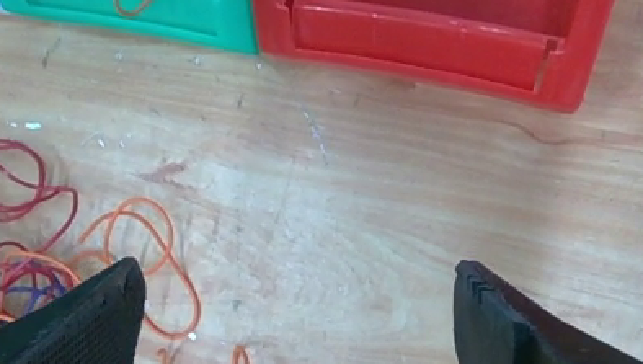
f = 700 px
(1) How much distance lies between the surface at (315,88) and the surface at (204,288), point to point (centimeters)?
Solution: ~9.8 cm
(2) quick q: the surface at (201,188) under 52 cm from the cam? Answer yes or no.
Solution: Yes
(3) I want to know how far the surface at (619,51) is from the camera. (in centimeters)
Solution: Maybe 26.6 cm.
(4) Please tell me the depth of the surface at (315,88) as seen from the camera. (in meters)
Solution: Looks like 0.297 m.
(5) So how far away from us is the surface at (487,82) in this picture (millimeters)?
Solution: That's 245 mm.
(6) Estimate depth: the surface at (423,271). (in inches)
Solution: Approximately 11.0 in.
